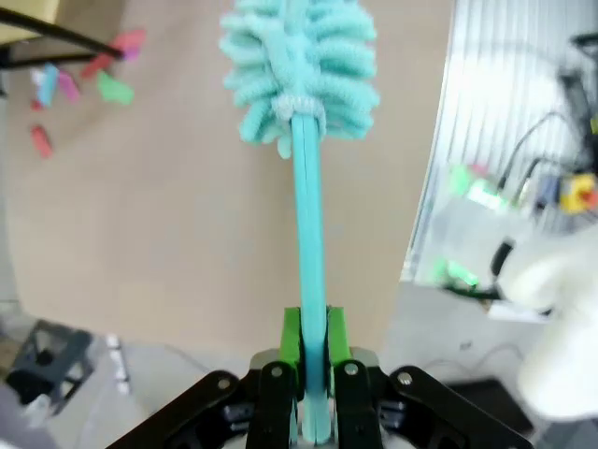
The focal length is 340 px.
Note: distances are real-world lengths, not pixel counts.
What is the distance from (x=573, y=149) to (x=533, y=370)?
21.76 inches

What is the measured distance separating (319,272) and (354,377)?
1.56 inches

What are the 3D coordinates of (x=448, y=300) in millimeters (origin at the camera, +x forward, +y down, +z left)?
(1519, 339, -698)

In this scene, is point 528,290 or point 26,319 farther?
point 26,319

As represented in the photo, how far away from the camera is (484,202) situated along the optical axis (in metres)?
0.512

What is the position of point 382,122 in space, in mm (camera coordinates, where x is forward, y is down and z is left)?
(389, -131, -94)

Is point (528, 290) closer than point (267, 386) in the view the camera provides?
No

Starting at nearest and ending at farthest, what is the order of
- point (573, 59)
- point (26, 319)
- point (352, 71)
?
1. point (352, 71)
2. point (573, 59)
3. point (26, 319)

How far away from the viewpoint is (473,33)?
1.599ft

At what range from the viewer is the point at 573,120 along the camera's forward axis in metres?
0.547

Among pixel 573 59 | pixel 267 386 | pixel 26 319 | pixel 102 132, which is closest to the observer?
pixel 267 386

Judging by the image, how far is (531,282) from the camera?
0.357 m

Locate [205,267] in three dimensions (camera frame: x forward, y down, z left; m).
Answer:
(0.426, 0.048, 0.129)

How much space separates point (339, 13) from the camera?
109 millimetres

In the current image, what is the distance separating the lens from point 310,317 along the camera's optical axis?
0.401 feet

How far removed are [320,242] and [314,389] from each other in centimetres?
5.8

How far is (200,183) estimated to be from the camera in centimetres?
39.1

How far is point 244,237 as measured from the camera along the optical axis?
0.418m

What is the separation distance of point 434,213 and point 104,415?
2.206 metres

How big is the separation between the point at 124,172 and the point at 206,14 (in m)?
0.215

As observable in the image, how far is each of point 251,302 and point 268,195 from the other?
149mm

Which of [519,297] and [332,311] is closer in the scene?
[332,311]

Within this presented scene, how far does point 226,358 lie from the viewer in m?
1.531
